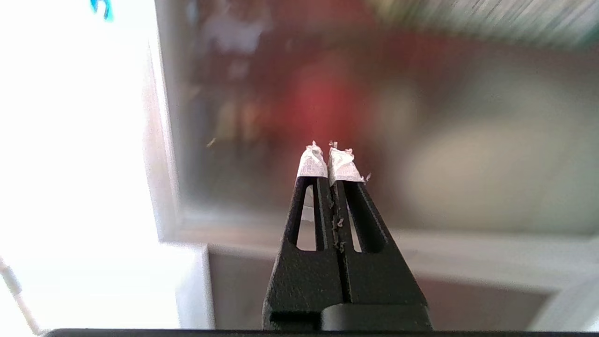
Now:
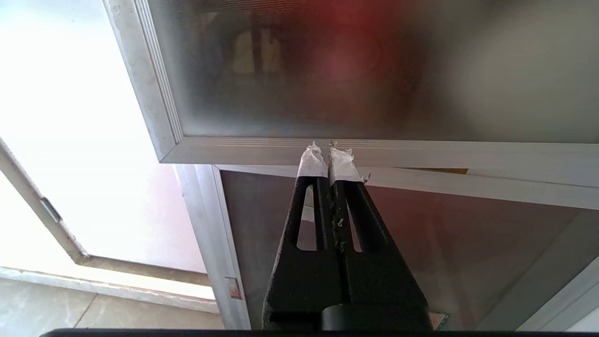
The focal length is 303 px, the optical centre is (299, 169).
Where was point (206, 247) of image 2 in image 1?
[186, 318]
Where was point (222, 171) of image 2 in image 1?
[209, 246]
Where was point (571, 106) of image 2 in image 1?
[490, 203]
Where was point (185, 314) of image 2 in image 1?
out of view
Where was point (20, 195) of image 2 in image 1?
out of view
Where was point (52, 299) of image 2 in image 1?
out of view
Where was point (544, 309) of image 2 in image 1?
out of view
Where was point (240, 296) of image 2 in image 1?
out of view
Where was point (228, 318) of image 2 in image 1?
out of view
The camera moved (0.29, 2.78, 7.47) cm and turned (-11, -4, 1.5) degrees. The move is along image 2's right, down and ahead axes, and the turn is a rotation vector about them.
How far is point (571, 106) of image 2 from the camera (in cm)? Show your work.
Same point in image 1: (490, 203)
Lens distortion: small
Without the rotation = (490, 203) rotated by (11, 4, -1.5) degrees = (521, 139)
Shift in x = 521 - 571 = -50 px
Pixels from centre = 521 - 299 = 222 px
Depth = (focal length * move right - pixels from centre * move ahead) / shift = (303 * 0.29 - 222 * 7.47) / (-50) = (87.87 - 1658.34) / (-50) = -1570.47 / (-50) = 31.4 cm
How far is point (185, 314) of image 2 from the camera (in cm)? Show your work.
Same point in image 1: out of view, so can't triangulate
Depth ≈ 112.0 cm
